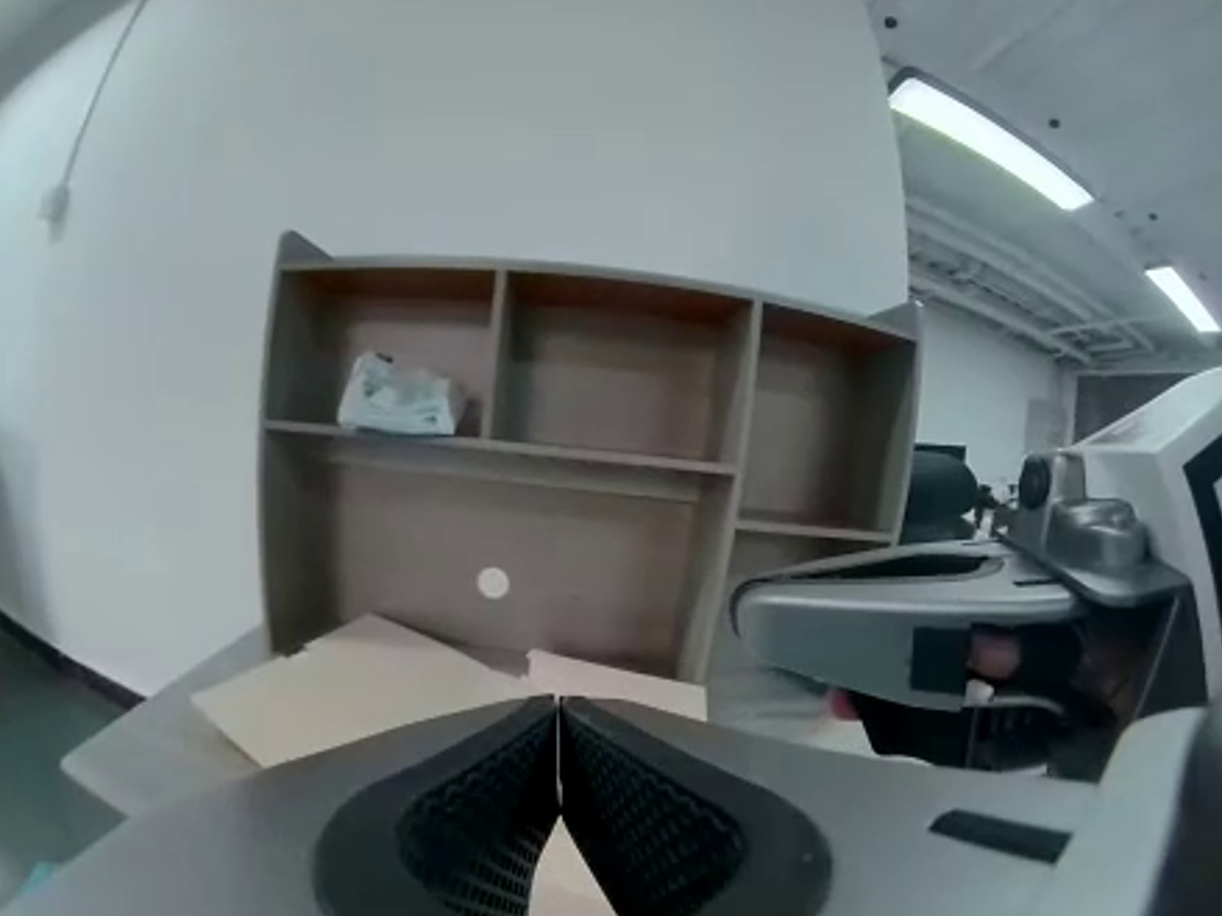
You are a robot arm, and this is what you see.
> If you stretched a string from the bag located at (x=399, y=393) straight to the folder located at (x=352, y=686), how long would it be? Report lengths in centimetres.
About 37.4 centimetres
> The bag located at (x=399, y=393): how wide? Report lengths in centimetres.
About 13.4 centimetres
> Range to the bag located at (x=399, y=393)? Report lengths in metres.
About 0.486 metres
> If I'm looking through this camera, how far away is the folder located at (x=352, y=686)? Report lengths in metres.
About 0.477 metres
